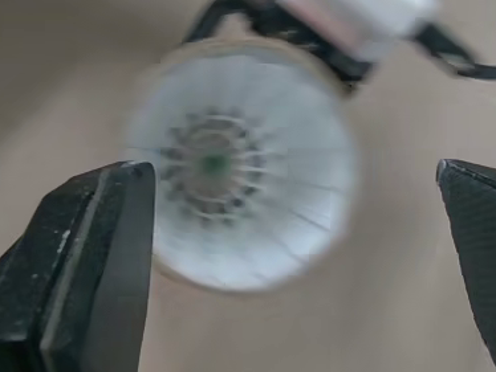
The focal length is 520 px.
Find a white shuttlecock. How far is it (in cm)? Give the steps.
Position in the image: (239, 159)
Opposite edges: (212, 41), (275, 285)
Span in the image = √((275 − 212)² + (285 − 41)²) = 252 px
Actual span ≈ 7.1 cm
Depth = focal length × actual span ÷ span in the image = 520 × 7.1 ÷ 252 = 14.7 cm
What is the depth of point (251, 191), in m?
0.16
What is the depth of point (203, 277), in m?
0.15
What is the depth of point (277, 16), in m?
0.19
